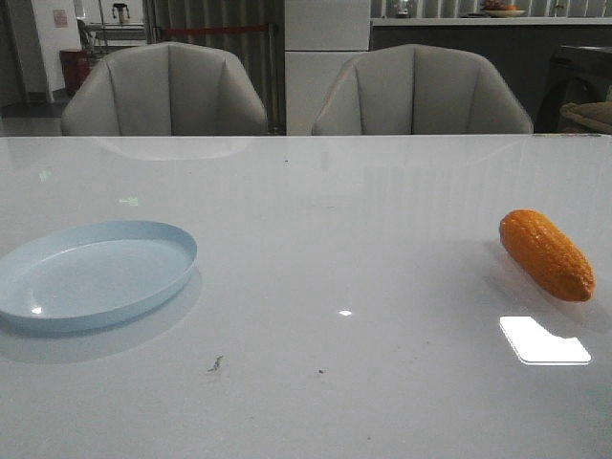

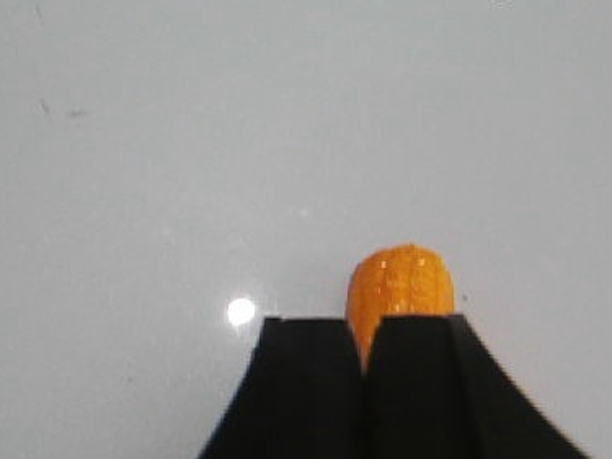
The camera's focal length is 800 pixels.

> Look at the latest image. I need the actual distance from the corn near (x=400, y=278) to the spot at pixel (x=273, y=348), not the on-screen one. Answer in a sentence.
The straight-line distance between the corn near (x=400, y=278) and the spot at pixel (x=273, y=348) is 215 millimeters.
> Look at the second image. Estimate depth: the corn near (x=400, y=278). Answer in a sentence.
Seen from the camera, the corn near (x=400, y=278) lies at a depth of 320 millimeters.
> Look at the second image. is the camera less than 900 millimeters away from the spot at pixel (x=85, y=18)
Yes
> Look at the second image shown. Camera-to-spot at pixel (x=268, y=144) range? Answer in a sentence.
The z-distance from the camera to the spot at pixel (x=268, y=144) is 431 millimeters.
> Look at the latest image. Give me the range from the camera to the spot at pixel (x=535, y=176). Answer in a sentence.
The photo places the spot at pixel (x=535, y=176) at a depth of 399 millimeters.
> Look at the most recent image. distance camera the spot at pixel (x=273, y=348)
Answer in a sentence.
The scene depth at the spot at pixel (x=273, y=348) is 110 millimeters.
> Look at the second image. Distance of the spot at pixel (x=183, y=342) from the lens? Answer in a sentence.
Looking through the camera, the spot at pixel (x=183, y=342) is about 364 millimeters away.
